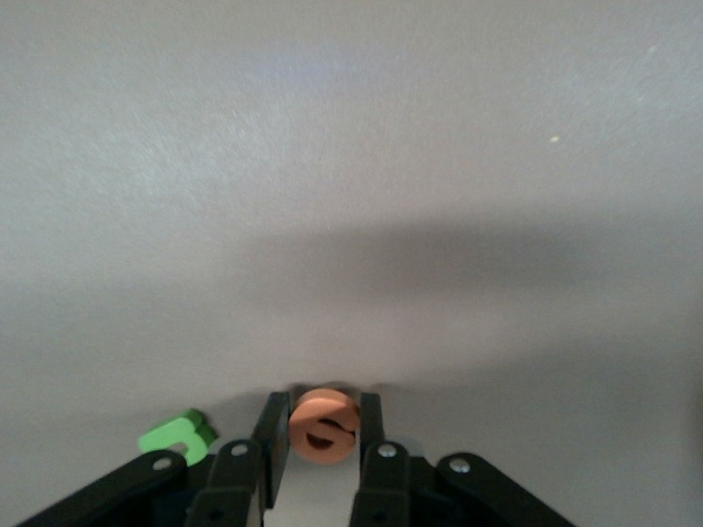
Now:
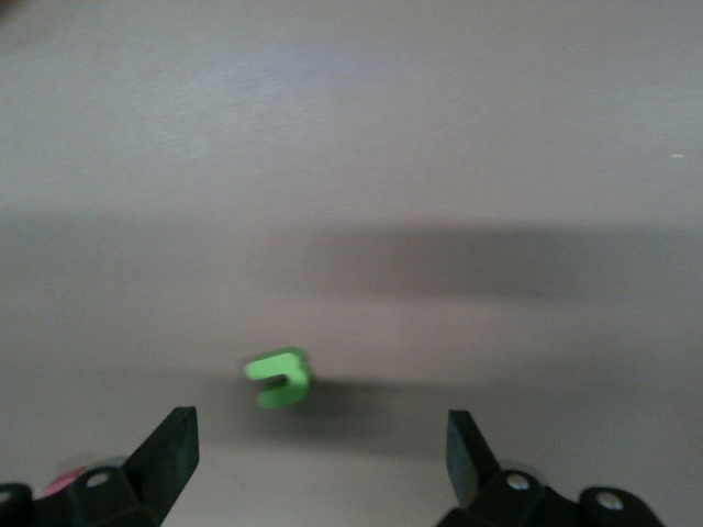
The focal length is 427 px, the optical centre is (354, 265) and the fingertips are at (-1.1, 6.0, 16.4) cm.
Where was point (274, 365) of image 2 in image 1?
[166, 434]
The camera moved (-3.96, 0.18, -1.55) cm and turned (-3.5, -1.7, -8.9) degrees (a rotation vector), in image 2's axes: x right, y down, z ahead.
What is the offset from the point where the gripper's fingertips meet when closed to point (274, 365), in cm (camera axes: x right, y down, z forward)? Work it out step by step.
Match in image 1: (166, 434)
Lens distortion: small
With the camera's turn undone = (166, 434) rotated by (3.5, 1.7, 8.9) degrees = (163, 374)
Shift in x = 163 − 274 = -111 px
Pixels from centre = 163 − 354 = -191 px
Depth = (focal length × move right − pixels from centre × move ahead) ÷ shift = (427 × (-3.96) − (-191) × (-1.55)) ÷ (-111) = (-1690.92 − 296.05) ÷ (-111) = -1986.97 ÷ (-111) = 17.9 cm
Right of the camera = (x − centre x) × depth ÷ focal length = (274 − 354) × 17.9 ÷ 427 = -3.4 cm
Down from the camera = (y − centre y) × depth ÷ focal length = (365 − 265) × 17.9 ÷ 427 = 4.2 cm
From the fingertips = (right, down, depth) − fingertips = (-3.4, 4.2, 17.9) − (-1.1, 6.0, 16.4) = (-2.3, -1.8, 1.5) cm
Would closing now pinch that exact spot? no
